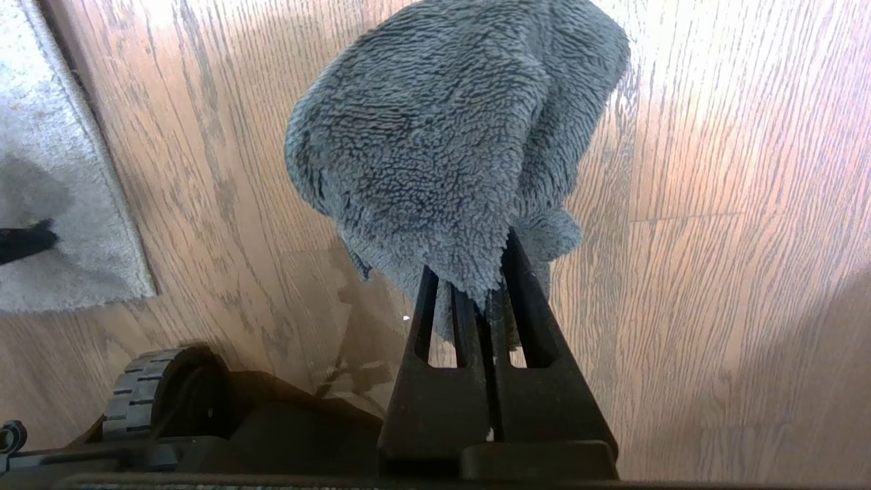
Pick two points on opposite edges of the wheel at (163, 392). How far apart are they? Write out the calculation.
True size ≈ 13.1 cm
Opposite edges: (112, 395), (228, 389)
Apparent size = √((228 − 112)² + (395 − 389)²) = 116 px
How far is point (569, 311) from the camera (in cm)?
50.4
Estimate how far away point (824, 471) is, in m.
0.619
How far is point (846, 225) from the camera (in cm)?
47.7
